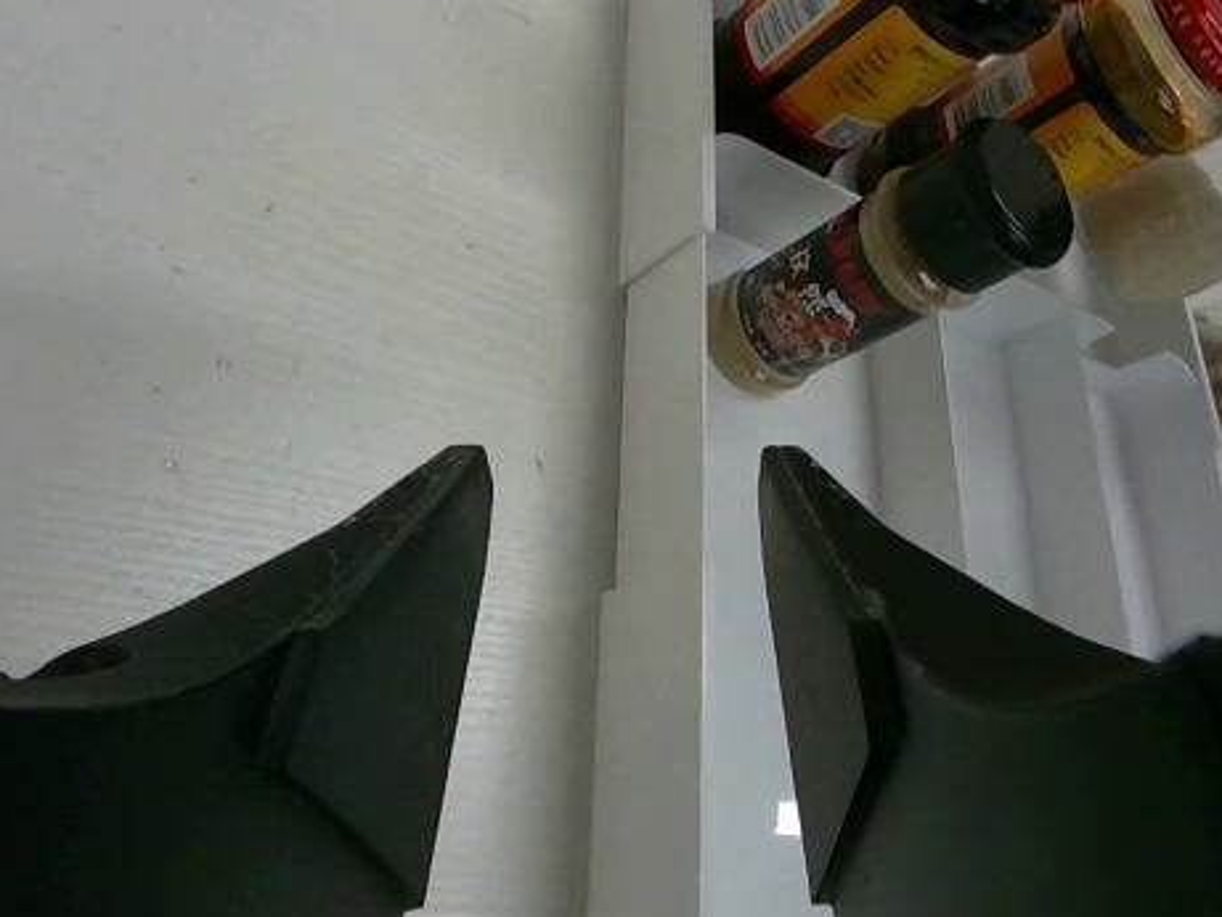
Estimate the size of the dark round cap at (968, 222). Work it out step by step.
True size ≈ 4.2 cm
Edge pixels: (918, 256), (1052, 167)
Size in the image = √((1052 − 918)² + (256 − 167)²) = 161 px
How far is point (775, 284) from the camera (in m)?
0.295
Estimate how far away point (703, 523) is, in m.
0.242
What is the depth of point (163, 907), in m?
0.060
